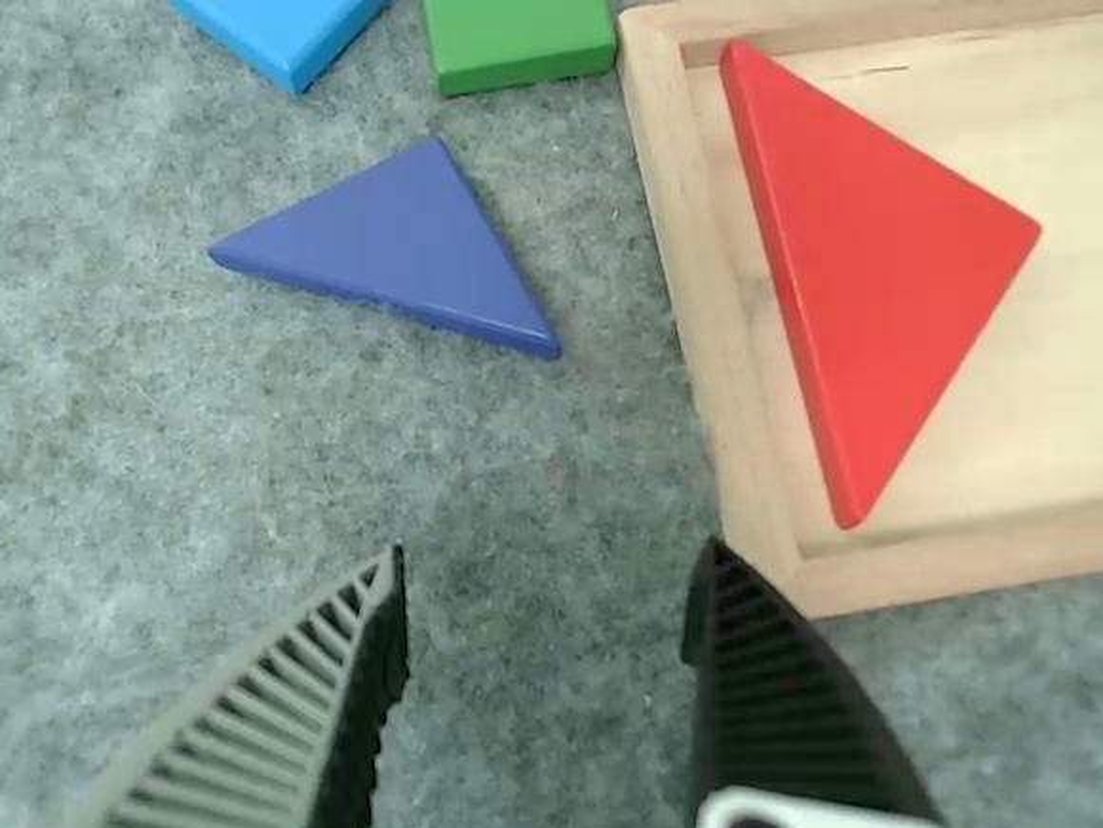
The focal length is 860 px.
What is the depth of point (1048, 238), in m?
0.134
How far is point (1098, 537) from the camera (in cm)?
11.6
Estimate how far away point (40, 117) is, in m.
0.136
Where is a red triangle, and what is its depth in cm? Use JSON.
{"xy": [864, 267], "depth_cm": 12.8}
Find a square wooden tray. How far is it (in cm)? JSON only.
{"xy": [702, 364], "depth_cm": 12.3}
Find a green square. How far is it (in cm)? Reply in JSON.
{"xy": [512, 39], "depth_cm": 13.8}
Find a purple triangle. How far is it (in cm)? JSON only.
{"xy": [398, 250], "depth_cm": 12.8}
